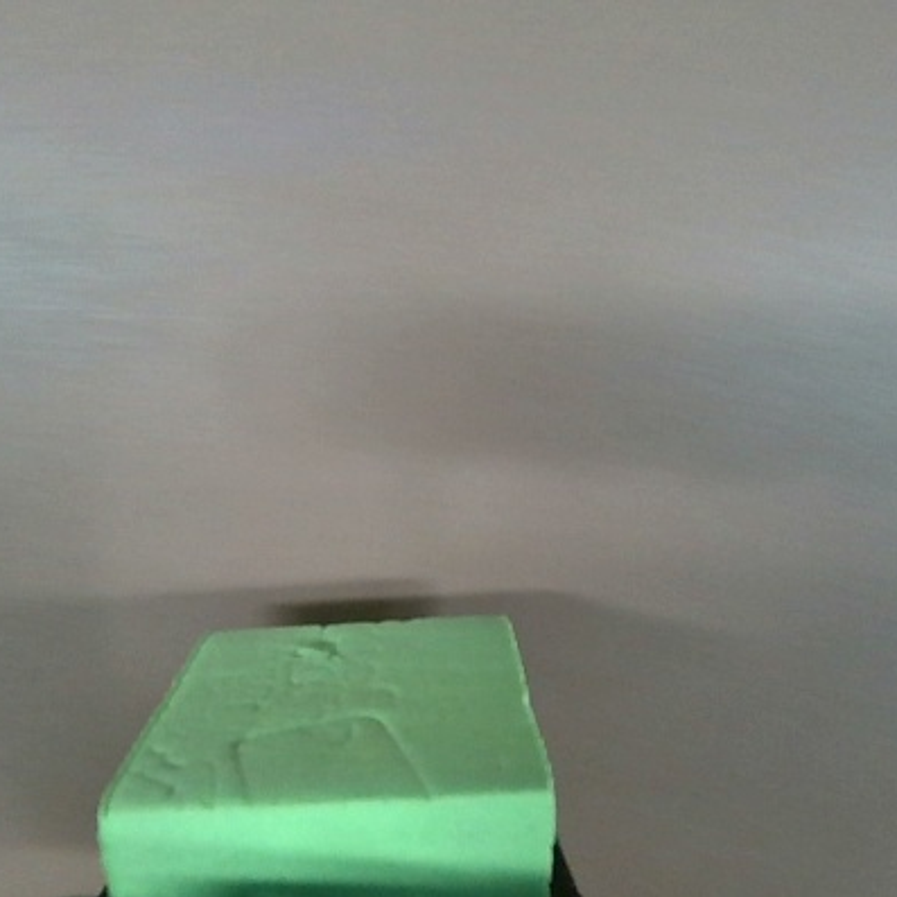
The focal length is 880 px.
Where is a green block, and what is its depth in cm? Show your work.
Pixel: (328, 825)
Opposite edges: (102, 850), (550, 850)
Span in the image = 550 − 102 = 448 px
Real span ≈ 5.9 cm
Distance = focal length × real span / span in the image = 880 × 5.9 / 448 = 11.6 cm
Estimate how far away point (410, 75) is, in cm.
16.6
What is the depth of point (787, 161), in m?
0.171
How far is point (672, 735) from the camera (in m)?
0.204
